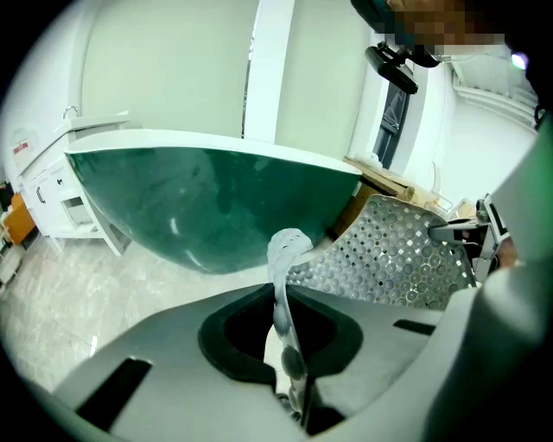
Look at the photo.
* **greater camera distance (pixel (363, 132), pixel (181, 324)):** Pixel (363, 132)
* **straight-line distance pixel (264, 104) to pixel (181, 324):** 40.9in
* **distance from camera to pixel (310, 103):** 32.5in
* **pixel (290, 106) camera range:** 32.1in
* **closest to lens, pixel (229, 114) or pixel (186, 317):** Pixel (186, 317)
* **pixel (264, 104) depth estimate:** 27.0in
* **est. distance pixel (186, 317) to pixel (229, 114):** 45.2in
